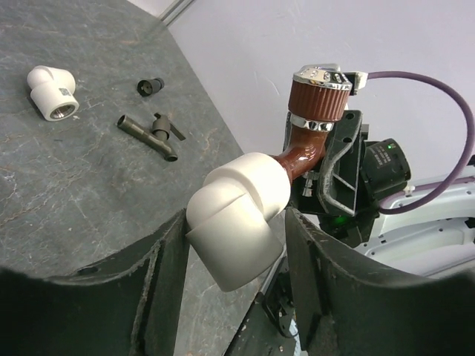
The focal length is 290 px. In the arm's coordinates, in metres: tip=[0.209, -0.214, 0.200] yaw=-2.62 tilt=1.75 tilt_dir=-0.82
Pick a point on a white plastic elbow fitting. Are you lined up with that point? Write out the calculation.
White plastic elbow fitting: pixel (245, 192)
Where the gripper would land if lowered vertically: (42, 338)
Error right in the picture ~ -0.011 m, ignoring height (the point only appears right of the landing spot because of the viewpoint)
Error up in the picture ~ -0.003 m
Picture right, in the arm's axes = (cos(yaw), sin(yaw)) = (cos(-2.62), sin(-2.62)) = (-0.867, -0.498)
Picture up, in the arm's axes = (-sin(yaw), cos(yaw)) = (0.498, -0.867)
Move = error right * picture right + error up * picture up = -0.011 * (-0.867, -0.498) + (-0.003) * (0.498, -0.867) = (0.008, 0.008) m
Goal = tip + move = (0.209, -0.214) + (0.008, 0.008) = (0.217, -0.206) m
Distance to move = sqrt(0.008**2 + 0.008**2) = 0.011 m
Lined up (within 0.02 m)? 0.011 < 0.02, so yes
